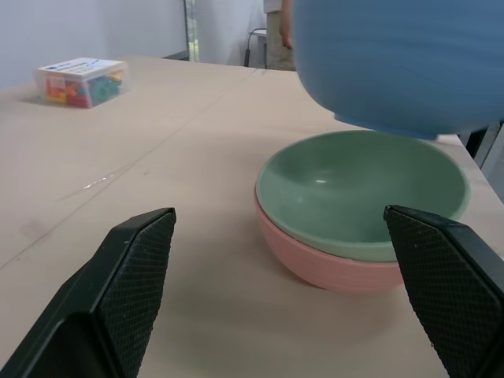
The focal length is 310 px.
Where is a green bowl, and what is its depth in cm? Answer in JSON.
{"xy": [326, 188], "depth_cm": 26.5}
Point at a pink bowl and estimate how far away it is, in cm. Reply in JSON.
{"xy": [329, 272], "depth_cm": 16.9}
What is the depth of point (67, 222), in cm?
27.0
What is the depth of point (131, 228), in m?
0.077
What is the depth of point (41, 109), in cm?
50.6
